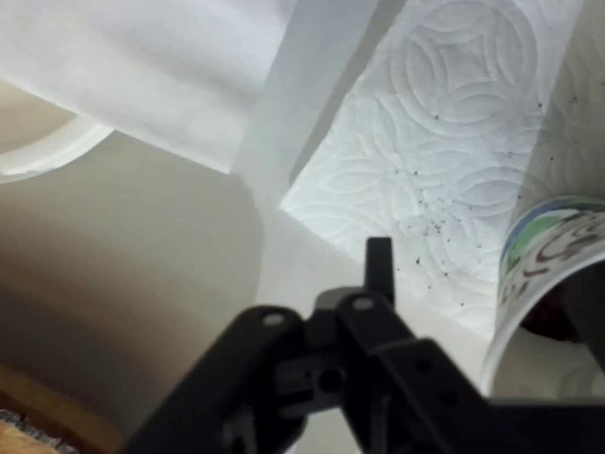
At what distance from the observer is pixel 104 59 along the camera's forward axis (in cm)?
21.5

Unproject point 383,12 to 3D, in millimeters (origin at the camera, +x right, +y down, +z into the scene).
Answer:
(32, -84, 221)

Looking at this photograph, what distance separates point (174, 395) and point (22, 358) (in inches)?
9.45

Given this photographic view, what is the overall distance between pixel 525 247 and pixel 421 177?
2.43 inches

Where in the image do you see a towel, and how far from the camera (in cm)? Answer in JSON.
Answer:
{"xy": [478, 74], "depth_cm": 22.1}

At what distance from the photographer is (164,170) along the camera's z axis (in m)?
0.261

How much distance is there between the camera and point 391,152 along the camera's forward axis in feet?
0.773

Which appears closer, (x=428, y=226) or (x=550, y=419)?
(x=550, y=419)

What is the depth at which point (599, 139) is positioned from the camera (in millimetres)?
218

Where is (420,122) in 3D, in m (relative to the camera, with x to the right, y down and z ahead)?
(0.049, -0.043, 0.230)

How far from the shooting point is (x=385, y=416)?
0.099 meters

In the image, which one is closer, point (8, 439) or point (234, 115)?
point (234, 115)

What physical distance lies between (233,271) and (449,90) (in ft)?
0.412

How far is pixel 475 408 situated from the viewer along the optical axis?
0.273ft

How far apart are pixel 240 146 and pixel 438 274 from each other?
101 millimetres

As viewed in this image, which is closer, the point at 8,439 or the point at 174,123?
the point at 174,123

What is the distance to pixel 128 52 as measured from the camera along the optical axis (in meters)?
0.214

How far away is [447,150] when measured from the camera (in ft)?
0.760
